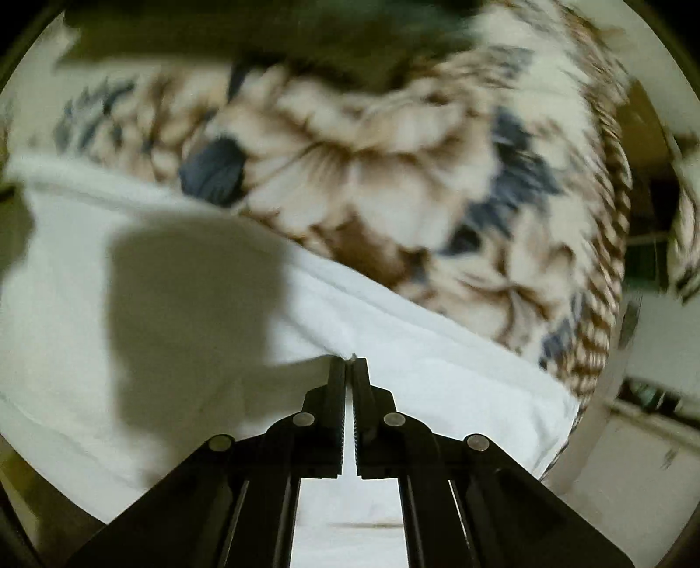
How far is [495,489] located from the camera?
47 mm

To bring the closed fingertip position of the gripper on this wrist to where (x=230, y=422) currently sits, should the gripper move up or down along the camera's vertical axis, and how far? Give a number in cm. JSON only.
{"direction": "down", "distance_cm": 2.8}

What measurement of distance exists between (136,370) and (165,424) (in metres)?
0.033

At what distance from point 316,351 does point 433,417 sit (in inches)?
3.33

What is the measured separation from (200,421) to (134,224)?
0.107 meters

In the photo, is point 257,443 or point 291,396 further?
point 291,396

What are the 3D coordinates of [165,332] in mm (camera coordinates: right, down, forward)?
(-86, 18, 110)

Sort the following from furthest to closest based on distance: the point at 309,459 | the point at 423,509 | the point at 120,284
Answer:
the point at 120,284 → the point at 309,459 → the point at 423,509

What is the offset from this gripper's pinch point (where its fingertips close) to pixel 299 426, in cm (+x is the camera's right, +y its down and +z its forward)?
(-1.4, 0.4, -5.2)

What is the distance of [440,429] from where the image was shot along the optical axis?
14.7cm

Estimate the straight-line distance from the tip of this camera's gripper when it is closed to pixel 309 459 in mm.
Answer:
63

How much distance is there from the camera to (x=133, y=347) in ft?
0.347

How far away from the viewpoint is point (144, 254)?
0.346 ft

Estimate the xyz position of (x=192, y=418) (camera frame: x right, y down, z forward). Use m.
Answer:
(-0.077, 0.063, 0.113)

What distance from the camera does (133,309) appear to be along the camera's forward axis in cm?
10.5

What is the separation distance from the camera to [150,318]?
107 mm

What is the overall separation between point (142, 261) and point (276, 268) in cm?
7.0

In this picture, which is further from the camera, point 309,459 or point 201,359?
point 201,359

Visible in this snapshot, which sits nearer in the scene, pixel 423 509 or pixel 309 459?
pixel 423 509

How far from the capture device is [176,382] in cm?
11.2

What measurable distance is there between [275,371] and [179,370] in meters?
0.050

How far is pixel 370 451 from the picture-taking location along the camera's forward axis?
0.234 feet

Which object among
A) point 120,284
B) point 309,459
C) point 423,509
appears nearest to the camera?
point 423,509

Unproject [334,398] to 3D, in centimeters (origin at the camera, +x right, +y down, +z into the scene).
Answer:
(-0.3, 3.8, 9.5)

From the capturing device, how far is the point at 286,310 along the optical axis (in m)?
0.123

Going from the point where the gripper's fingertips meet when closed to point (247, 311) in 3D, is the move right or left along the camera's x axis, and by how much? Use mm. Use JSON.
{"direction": "left", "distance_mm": 45}
